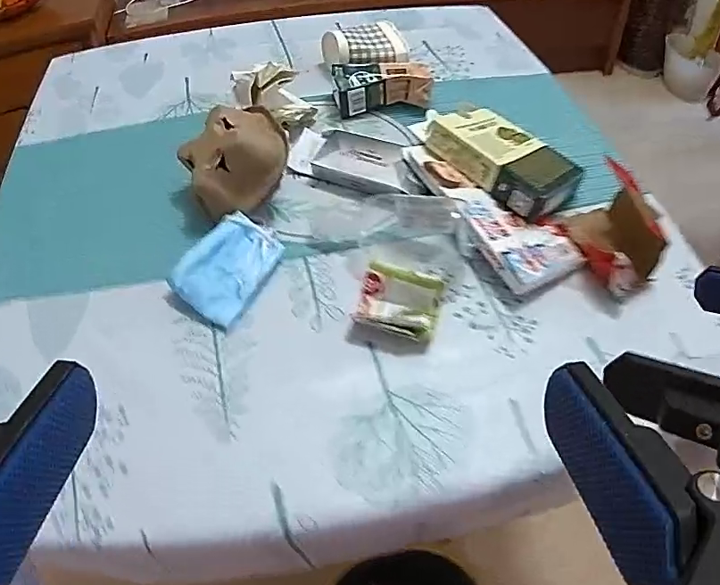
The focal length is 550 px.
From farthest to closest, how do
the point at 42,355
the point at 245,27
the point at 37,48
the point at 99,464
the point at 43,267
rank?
1. the point at 37,48
2. the point at 245,27
3. the point at 43,267
4. the point at 42,355
5. the point at 99,464

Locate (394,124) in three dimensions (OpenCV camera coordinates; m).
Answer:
(0.038, -0.175, 0.556)

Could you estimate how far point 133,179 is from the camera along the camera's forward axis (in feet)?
1.629

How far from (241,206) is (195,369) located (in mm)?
139

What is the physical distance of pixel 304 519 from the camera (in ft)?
1.052

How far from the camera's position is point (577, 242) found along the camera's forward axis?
1.431 feet

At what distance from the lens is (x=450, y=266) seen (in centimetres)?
44.2

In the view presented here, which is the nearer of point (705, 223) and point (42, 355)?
point (42, 355)

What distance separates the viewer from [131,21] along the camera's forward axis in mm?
1328

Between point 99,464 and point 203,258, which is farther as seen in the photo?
point 203,258

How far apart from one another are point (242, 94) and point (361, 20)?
30.5cm

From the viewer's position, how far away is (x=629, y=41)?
6.011ft

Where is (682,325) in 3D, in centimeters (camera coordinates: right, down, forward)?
(27.1, 3.6, 40.6)

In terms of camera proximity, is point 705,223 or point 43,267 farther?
point 705,223

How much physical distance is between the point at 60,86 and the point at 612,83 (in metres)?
1.908

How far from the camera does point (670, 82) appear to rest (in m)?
1.808

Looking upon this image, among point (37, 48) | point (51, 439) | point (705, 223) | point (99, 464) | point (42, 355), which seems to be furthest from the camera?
point (705, 223)

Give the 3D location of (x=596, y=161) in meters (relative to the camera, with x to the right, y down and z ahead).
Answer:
(0.250, -0.129, 0.528)

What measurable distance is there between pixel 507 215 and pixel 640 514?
0.392 metres

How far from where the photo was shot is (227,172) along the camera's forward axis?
16.78 inches

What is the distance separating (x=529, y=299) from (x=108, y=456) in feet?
1.088

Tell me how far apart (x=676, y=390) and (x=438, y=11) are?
2.436ft

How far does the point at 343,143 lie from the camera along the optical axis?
498 millimetres
